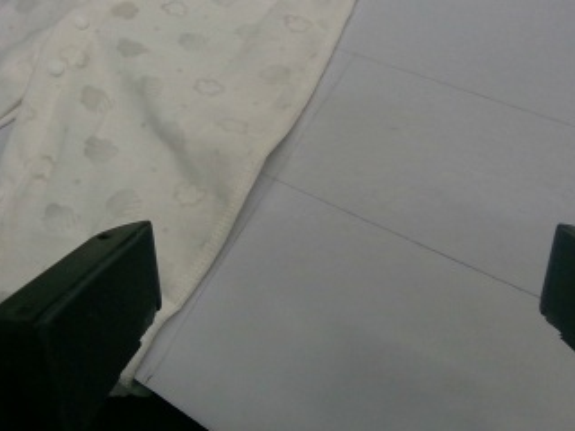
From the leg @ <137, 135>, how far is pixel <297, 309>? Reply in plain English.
Close to 13 centimetres.
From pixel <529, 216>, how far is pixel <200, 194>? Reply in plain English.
Close to 15 centimetres.
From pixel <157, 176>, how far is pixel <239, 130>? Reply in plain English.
Close to 5 centimetres.
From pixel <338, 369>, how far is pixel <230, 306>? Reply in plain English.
Close to 5 centimetres.
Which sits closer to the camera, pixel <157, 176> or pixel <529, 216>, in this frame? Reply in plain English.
Pixel <529, 216> is nearer.
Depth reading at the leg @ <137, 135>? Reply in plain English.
21 centimetres or so.
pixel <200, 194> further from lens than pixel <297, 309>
yes
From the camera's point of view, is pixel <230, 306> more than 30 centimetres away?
no
